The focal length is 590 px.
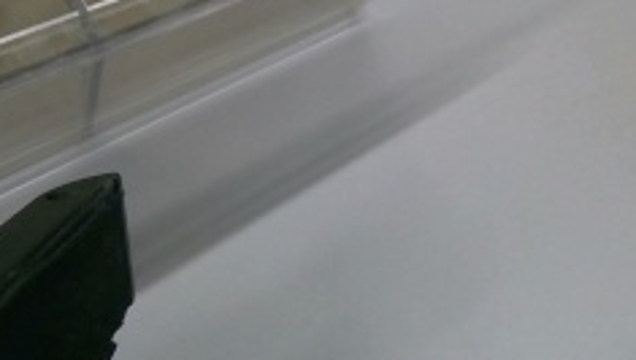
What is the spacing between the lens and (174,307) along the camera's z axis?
0.581 ft

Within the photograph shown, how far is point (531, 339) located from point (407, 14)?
0.152 m

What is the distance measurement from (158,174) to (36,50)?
89 millimetres

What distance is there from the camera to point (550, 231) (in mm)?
204

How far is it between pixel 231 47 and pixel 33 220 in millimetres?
165

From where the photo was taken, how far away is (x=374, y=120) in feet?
0.743

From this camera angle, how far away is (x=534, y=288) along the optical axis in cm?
19.1

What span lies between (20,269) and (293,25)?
0.192 m

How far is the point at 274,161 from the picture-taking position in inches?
8.30

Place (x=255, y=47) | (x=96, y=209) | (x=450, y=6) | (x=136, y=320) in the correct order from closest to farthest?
(x=96, y=209) → (x=136, y=320) → (x=255, y=47) → (x=450, y=6)

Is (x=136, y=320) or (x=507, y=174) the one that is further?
(x=507, y=174)

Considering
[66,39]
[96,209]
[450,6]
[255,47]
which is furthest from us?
[450,6]

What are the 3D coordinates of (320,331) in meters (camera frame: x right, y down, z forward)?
(0.001, 0.045, 0.177)

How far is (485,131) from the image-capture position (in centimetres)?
22.8

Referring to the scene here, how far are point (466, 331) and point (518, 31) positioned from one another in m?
0.150

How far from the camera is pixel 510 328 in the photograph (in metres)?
0.182

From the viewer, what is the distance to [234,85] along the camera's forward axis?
23.0 centimetres

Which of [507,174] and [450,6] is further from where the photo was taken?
[450,6]

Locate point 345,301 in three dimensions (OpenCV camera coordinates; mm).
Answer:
(8, 37, 183)

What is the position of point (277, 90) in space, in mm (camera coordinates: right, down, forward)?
(-16, -35, 231)

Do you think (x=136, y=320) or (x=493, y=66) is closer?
(x=136, y=320)

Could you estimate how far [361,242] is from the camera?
195 mm
